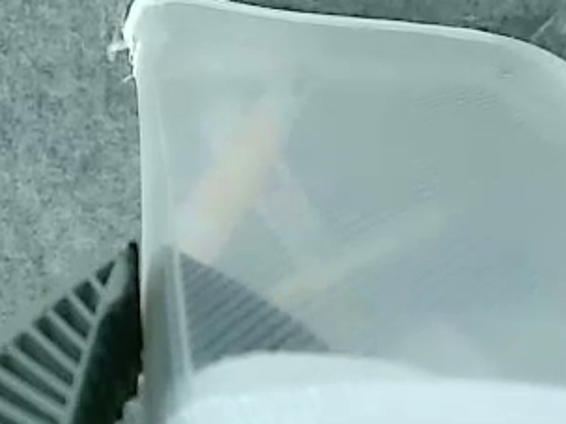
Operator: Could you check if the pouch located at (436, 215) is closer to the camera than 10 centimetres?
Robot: No
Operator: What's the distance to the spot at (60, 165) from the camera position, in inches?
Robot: Roughly 10.2 inches from the viewpoint.
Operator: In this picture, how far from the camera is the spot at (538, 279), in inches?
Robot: It's 10.1 inches away.
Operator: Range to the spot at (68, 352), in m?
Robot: Estimated at 0.104 metres.
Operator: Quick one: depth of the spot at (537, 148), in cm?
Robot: Depth: 27.9 centimetres.
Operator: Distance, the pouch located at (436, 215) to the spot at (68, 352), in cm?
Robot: Around 17.3 centimetres.
